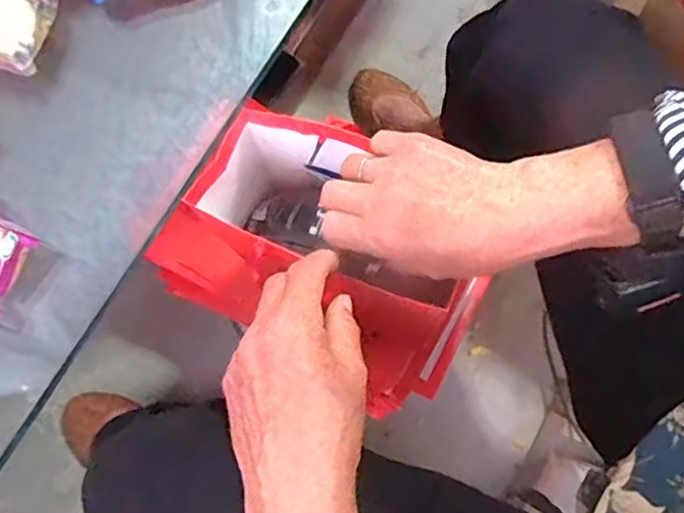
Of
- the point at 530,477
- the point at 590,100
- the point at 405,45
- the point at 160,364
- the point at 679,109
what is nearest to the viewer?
the point at 679,109

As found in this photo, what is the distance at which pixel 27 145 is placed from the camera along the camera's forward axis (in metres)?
0.421

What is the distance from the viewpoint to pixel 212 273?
2.251 feet

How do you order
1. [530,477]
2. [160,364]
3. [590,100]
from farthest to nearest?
[160,364] > [530,477] > [590,100]

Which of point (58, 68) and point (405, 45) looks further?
point (405, 45)

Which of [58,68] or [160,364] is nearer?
[58,68]

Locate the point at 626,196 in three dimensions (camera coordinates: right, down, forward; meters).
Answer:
(0.147, -0.031, 0.313)

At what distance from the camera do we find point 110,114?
0.443 meters

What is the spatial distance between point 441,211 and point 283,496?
0.171m

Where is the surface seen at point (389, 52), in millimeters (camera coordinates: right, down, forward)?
(71, -303, 915)

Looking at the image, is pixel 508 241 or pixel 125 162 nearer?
pixel 508 241

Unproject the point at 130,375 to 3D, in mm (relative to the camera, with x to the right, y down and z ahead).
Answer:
(-266, 150, 800)

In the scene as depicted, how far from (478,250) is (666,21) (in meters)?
0.299

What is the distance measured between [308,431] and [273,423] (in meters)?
0.019

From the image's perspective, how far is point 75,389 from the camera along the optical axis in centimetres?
84.1

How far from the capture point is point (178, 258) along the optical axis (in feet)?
2.224

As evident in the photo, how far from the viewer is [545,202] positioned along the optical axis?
12.97 inches

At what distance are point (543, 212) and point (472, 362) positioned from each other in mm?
493

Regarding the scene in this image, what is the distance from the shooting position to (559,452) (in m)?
0.744

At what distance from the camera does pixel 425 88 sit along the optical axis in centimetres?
91.5

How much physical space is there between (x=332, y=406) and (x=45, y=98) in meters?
0.287

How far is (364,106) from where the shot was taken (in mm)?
866

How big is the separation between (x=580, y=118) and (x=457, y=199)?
0.140 m
